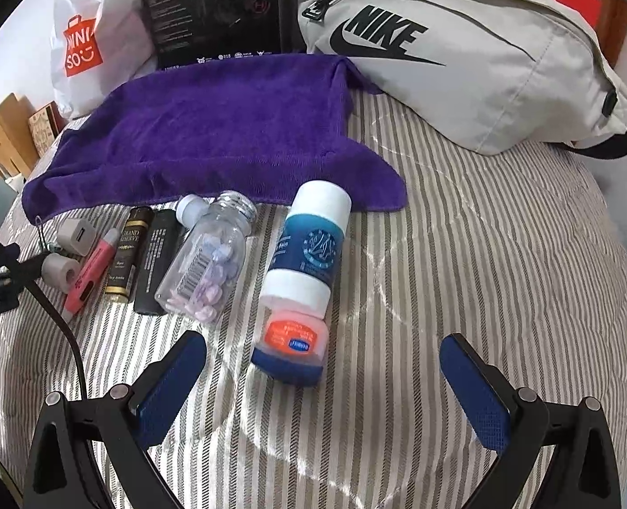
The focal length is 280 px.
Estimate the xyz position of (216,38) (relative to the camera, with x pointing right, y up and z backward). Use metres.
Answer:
(-0.142, 0.308, -0.284)

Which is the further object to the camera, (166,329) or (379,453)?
(166,329)

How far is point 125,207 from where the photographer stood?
0.652 ft

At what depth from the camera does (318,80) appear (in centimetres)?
26.1

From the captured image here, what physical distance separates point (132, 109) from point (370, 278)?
0.366 metres

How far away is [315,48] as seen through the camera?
28.1 cm

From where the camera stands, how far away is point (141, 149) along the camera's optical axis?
0.229 m

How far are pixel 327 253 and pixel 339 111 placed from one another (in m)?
0.125

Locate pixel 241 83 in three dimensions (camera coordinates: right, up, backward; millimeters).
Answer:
(-88, 204, -276)

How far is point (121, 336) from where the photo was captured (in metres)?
0.144

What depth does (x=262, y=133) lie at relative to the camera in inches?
8.92

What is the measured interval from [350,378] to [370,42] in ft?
0.956

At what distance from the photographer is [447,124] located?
0.217m

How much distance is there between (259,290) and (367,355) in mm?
73

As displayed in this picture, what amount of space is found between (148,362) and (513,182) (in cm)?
32.8

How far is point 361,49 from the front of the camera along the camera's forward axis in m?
0.225

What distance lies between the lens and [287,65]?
26.4cm

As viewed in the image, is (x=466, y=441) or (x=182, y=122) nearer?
(x=466, y=441)

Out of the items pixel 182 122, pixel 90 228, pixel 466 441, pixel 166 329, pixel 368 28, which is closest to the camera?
pixel 466 441

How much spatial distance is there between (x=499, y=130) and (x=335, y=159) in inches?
6.47

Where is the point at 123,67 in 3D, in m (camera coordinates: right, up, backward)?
(-0.298, 0.287, -0.272)

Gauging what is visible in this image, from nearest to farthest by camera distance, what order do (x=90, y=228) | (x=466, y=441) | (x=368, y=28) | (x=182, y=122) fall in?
(x=466, y=441)
(x=90, y=228)
(x=368, y=28)
(x=182, y=122)

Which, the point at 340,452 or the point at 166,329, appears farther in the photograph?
the point at 166,329
